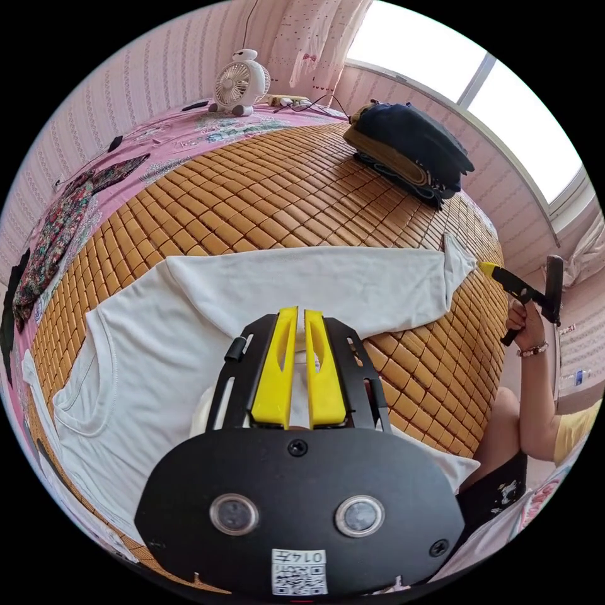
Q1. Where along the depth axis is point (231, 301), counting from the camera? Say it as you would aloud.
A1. Eighteen centimetres.

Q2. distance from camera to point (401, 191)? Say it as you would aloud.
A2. Thirty-two centimetres.

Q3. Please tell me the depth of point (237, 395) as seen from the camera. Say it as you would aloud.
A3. Six centimetres.

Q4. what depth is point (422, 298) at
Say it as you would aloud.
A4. Twenty-three centimetres.

